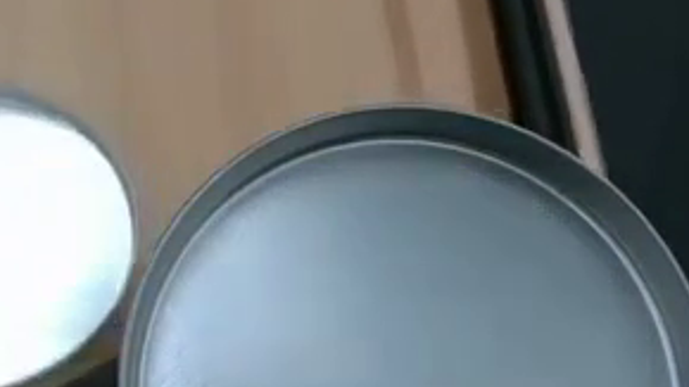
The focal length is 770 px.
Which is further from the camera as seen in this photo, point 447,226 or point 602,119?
point 602,119

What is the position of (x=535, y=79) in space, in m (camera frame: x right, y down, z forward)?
(0.088, -0.052, 0.359)

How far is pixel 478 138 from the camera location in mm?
99

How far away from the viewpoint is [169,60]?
29.1 centimetres

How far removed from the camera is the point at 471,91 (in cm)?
36.5

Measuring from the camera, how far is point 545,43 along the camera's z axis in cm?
36.6

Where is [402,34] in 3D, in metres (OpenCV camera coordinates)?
(0.027, -0.075, 0.369)

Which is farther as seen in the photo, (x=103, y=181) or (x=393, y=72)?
(x=393, y=72)

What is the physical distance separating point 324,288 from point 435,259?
1.5cm

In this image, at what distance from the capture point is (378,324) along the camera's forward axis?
9.3 cm

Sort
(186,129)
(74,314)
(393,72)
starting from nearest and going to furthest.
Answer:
(74,314) → (186,129) → (393,72)

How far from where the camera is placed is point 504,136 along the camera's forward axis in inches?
3.88

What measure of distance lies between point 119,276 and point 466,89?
9.23 inches

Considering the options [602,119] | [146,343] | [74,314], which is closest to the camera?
[146,343]

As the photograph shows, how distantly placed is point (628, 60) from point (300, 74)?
4.268 ft

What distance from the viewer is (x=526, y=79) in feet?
1.175

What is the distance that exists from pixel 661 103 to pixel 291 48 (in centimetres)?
129.2

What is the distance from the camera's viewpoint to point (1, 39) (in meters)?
0.280

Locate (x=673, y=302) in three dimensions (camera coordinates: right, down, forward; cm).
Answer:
(4.0, 1.3, 9.2)

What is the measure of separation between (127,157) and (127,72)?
0.113 feet

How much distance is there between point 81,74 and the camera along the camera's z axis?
0.923 feet

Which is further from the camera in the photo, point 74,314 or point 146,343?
point 74,314

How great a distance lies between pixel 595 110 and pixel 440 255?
1385 millimetres
